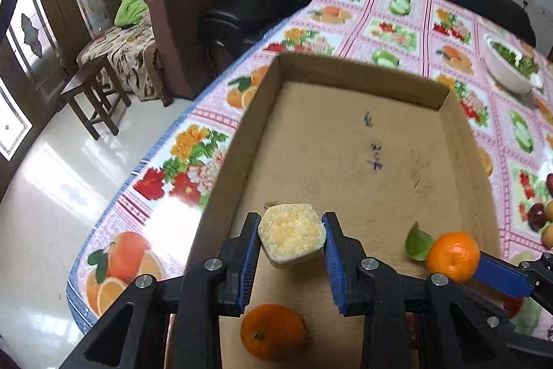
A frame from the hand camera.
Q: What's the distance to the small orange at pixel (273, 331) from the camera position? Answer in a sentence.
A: The range from the camera to the small orange at pixel (273, 331) is 99 millimeters.
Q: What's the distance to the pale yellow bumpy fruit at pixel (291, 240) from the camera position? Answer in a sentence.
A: The range from the camera to the pale yellow bumpy fruit at pixel (291, 240) is 99 millimeters.
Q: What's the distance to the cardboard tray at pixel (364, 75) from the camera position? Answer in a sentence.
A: The range from the camera to the cardboard tray at pixel (364, 75) is 238 millimeters.
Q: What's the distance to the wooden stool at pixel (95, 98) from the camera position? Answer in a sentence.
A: The range from the camera to the wooden stool at pixel (95, 98) is 1065 millimeters.
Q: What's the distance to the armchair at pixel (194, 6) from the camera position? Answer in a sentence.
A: The range from the camera to the armchair at pixel (194, 6) is 1004 millimeters.
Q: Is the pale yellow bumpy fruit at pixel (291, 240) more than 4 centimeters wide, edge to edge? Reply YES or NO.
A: NO
